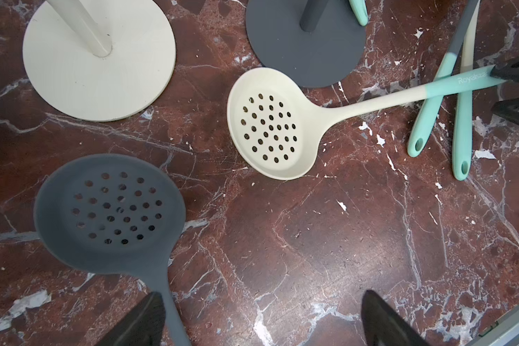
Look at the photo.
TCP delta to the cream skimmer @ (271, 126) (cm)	right: 1, up: 2 and forward: 16
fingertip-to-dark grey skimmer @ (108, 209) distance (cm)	17
